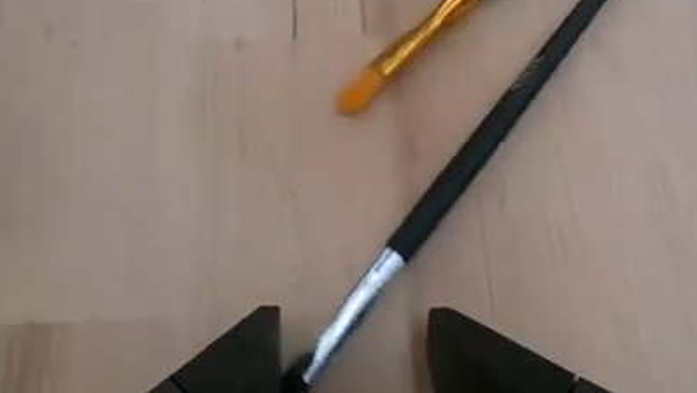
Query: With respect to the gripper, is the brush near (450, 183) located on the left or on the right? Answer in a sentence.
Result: From the hand's current position, the brush near (450, 183) is to the right.
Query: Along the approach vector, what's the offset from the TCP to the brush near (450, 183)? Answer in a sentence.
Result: The approach-axis offset between the TCP and the brush near (450, 183) is 1.9 centimetres.
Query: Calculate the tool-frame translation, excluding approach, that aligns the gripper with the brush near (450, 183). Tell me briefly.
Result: It's 2.0 centimetres to the right and 2.6 centimetres up.
